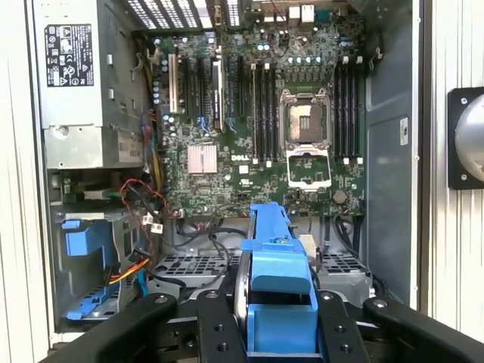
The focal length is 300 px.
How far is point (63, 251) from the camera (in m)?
0.349
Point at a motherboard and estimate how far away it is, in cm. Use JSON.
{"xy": [259, 103], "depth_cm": 45.4}
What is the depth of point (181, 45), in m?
0.456
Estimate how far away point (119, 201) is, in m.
0.401
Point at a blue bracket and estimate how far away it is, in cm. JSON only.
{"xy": [281, 329], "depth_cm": 9.8}
